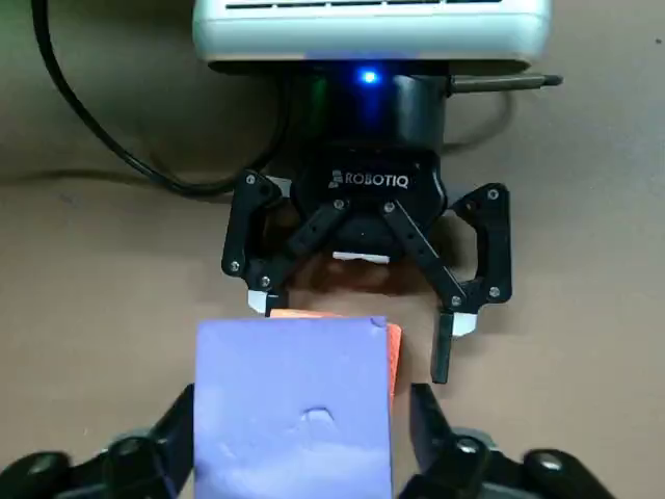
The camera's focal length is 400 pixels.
[request] What's the distance from my viewpoint to the point at (31,436)?
[reply] It's roughly 259 mm from the lens.
[request] Guess how far the point at (502,271) is from the lens.
[reply] Roughly 187 mm.
[request] is the point at (452,416) nearer to camera compared to the point at (120,313)
(Y/N)
[reply] Y
[request] Checking: how far is the point at (267,27) from my camera right now?
[reply] Maybe 131 mm.
[request] Please tell me the depth of the point at (516,115) as seen from the camera.
[reply] 248 mm or so.
